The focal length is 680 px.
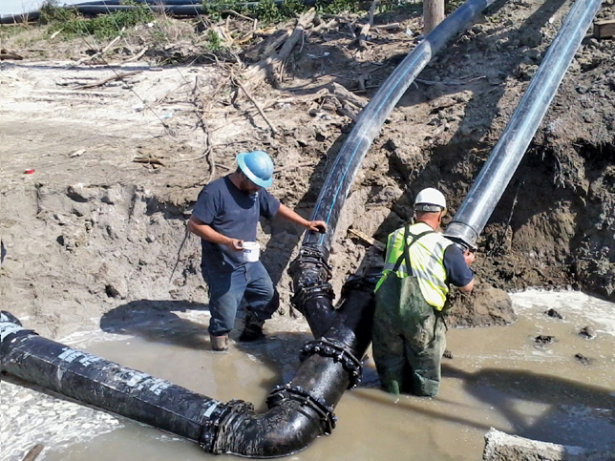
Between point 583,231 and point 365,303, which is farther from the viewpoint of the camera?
point 583,231

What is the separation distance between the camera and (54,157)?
24.3ft

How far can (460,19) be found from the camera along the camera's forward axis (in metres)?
8.07

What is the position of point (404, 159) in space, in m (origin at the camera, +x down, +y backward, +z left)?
(-0.75, -7.25, -1.03)

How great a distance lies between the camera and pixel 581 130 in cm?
706

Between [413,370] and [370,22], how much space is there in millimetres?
6241

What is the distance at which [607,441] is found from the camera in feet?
15.4

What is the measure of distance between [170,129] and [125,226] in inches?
71.4

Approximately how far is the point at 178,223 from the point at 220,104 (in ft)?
8.07

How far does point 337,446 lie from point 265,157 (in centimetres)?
226

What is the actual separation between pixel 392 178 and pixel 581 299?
2.27m

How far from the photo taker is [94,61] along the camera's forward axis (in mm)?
10302

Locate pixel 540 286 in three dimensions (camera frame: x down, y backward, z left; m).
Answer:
(0.58, -7.01, -2.40)

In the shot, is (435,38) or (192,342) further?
(435,38)

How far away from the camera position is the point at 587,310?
6.60m

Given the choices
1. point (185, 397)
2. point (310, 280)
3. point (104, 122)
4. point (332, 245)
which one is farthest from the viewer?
point (104, 122)

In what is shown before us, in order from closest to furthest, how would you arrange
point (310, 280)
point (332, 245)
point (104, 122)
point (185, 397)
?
1. point (185, 397)
2. point (310, 280)
3. point (332, 245)
4. point (104, 122)

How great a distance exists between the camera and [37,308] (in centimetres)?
613

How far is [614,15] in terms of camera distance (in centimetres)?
839

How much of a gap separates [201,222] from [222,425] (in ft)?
5.43

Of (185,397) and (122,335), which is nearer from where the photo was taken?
(185,397)

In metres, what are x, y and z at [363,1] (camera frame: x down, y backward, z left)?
(-3.79, -11.28, -0.92)

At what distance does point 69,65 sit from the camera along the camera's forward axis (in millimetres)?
10177
